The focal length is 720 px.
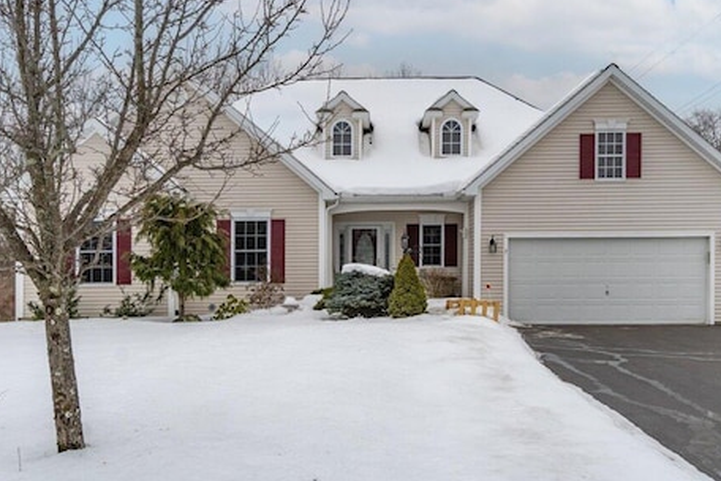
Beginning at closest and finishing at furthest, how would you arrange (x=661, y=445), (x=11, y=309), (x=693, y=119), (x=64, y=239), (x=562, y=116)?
1. (x=64, y=239)
2. (x=661, y=445)
3. (x=562, y=116)
4. (x=11, y=309)
5. (x=693, y=119)

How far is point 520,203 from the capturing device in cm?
1660

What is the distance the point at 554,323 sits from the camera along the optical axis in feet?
54.3

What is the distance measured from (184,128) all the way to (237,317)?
11.0 m

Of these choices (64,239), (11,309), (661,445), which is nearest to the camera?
(64,239)

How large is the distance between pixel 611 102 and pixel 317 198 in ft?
23.6

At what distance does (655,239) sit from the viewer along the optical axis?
1658cm

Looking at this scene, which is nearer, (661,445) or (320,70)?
(320,70)

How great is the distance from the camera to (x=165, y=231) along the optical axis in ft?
48.1

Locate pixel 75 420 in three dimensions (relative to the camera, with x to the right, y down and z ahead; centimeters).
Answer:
(-211, 132, 535)

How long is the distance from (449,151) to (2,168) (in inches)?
595

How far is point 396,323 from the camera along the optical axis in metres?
13.3

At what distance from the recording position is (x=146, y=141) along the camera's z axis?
5127mm

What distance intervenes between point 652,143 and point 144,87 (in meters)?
14.2

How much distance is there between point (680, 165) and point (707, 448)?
37.3ft

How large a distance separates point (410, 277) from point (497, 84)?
429 inches

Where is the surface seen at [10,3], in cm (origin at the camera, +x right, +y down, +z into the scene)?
(-232, -156, 469)

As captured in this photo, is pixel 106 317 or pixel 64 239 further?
pixel 106 317

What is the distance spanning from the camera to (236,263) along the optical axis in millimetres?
17083

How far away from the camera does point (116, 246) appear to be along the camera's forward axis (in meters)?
16.9

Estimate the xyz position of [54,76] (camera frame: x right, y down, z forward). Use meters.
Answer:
(-2.04, -1.09, 4.74)

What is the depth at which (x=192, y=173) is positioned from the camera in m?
17.1

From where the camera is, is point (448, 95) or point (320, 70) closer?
point (320, 70)
